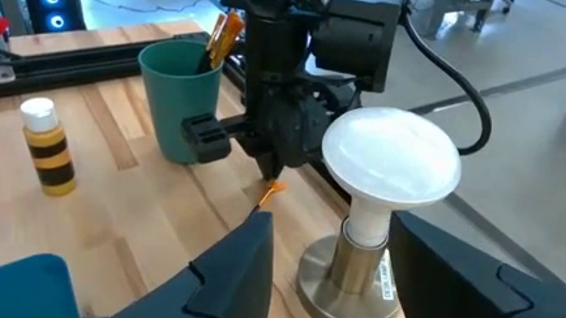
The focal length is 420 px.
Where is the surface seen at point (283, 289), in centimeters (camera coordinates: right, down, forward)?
(0.1, 11.8, 38.1)

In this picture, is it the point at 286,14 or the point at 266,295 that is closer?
the point at 266,295

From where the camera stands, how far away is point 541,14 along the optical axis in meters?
3.983

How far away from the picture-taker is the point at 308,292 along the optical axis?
363 mm

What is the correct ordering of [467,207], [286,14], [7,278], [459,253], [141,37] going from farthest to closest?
1. [467,207]
2. [141,37]
3. [286,14]
4. [7,278]
5. [459,253]

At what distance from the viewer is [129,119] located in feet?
1.836

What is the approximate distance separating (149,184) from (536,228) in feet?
5.745

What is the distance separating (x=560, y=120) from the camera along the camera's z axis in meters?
2.461

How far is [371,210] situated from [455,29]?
11.964 ft

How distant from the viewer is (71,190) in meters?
0.446

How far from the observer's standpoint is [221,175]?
49.3 centimetres

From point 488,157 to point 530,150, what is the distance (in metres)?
0.287

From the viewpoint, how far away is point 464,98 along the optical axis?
8.411 feet

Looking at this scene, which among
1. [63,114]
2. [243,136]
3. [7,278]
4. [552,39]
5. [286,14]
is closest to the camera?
[7,278]

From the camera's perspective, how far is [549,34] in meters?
3.586

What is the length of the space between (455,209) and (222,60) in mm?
1572

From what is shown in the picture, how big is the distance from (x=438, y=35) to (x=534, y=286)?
11.915ft

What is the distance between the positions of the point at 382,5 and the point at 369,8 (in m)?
0.010

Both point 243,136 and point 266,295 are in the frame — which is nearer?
point 266,295

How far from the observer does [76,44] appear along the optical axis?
0.692 metres

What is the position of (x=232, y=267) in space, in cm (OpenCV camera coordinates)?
(-0.9, 1.9, 7.4)

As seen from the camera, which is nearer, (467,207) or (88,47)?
(88,47)

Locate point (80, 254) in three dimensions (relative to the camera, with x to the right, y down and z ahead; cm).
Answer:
(-18.3, 8.7, 38.8)
